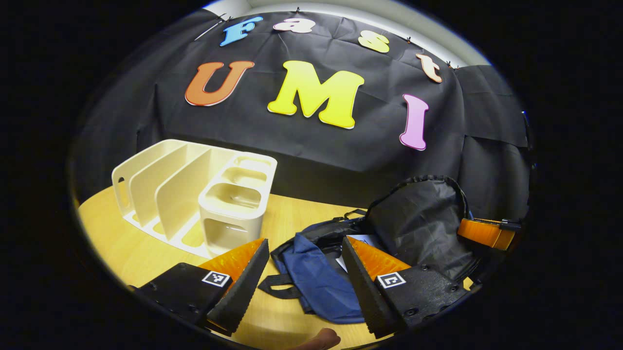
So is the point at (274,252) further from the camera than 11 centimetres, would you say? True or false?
True
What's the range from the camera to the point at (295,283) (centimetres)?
The camera is 18.4 centimetres from the point at (295,283).
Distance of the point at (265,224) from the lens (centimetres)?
Estimated at 36.5 centimetres.
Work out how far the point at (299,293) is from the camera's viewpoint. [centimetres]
16.9 centimetres, roughly.
